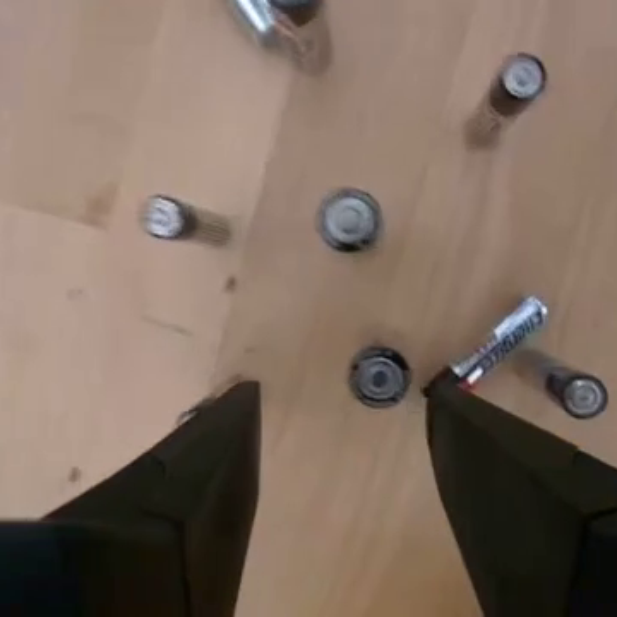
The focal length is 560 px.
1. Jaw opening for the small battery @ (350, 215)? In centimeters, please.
1.4 centimeters
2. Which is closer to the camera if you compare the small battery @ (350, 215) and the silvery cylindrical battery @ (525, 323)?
The small battery
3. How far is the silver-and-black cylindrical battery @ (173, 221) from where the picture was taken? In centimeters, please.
13.0 centimeters
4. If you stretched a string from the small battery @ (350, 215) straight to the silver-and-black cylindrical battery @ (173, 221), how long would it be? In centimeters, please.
4.2 centimeters
